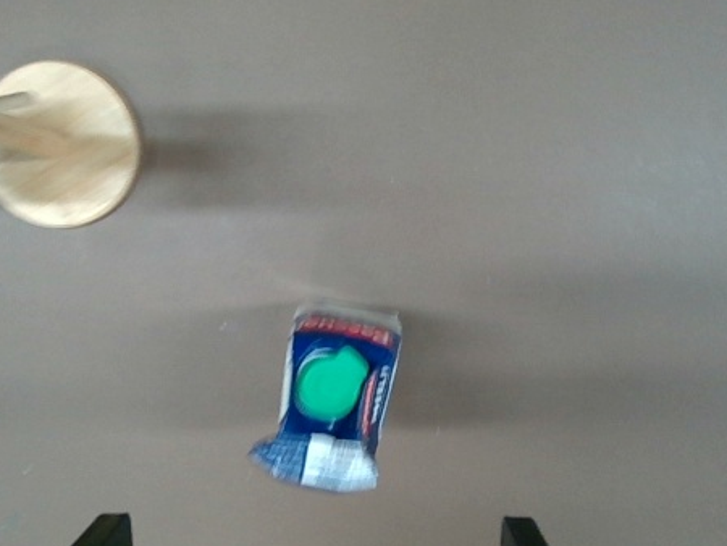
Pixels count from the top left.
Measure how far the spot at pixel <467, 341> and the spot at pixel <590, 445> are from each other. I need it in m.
0.135 m
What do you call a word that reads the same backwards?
A palindrome
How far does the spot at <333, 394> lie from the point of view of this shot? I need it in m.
0.310 m
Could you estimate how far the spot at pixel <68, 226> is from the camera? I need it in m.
0.486 m
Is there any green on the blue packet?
Yes, there is a green patch on the blue packet.
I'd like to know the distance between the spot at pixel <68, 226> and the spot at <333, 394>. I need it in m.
0.293 m
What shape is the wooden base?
The wooden base is round.
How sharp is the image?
Soft and slightly blurry
